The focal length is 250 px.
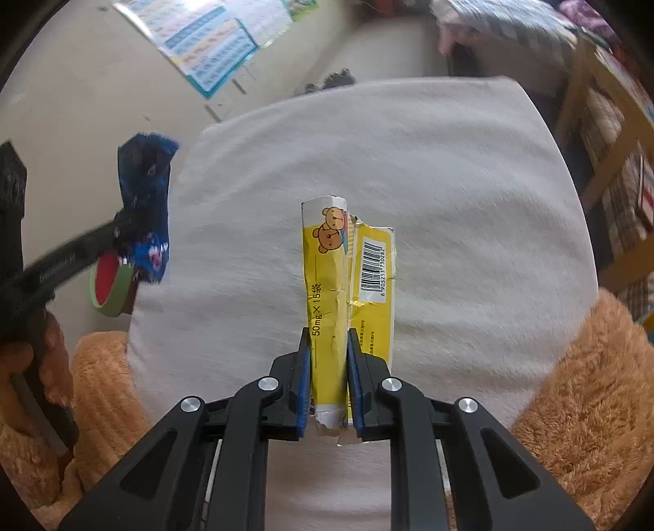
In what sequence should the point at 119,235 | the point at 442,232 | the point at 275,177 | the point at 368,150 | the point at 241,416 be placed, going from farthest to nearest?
the point at 275,177 > the point at 368,150 > the point at 442,232 > the point at 119,235 > the point at 241,416

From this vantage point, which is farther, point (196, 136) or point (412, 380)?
point (196, 136)

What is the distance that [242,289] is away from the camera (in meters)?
0.226

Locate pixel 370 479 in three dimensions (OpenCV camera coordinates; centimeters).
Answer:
(3.1, 14.8, 13.6)

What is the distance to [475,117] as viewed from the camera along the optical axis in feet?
0.630

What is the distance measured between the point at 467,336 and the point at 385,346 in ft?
0.247

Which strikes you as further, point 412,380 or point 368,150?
point 368,150

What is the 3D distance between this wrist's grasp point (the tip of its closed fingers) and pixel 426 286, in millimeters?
85

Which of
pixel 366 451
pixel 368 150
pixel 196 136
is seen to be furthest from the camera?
pixel 196 136

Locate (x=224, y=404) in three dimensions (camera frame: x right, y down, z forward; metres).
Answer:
(-0.035, 0.043, 0.071)

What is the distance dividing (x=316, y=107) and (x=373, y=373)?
320 mm

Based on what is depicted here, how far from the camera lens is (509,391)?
12.4 cm

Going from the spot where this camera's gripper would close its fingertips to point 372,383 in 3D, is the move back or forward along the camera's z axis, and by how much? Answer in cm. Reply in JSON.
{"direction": "back", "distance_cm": 4.9}

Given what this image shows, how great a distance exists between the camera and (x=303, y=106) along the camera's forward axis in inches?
11.27

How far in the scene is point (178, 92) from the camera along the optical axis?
1.643 ft

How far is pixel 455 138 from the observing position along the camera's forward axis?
0.637ft

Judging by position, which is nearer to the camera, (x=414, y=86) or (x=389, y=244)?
(x=389, y=244)

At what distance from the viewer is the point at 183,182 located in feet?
1.114

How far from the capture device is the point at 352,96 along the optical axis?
261 mm

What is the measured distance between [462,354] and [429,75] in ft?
4.080

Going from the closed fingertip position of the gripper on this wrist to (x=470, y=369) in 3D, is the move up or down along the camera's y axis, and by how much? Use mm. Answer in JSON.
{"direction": "down", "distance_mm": 26}

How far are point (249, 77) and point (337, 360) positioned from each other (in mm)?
1057

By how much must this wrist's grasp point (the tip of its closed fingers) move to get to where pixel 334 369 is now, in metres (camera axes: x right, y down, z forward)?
(0.002, 0.002, -0.032)

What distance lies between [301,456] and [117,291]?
0.342 meters

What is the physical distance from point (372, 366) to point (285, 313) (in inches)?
4.86

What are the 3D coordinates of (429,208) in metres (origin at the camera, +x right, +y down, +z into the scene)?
(0.081, -0.054, 0.185)

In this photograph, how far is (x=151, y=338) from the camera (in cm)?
26.0
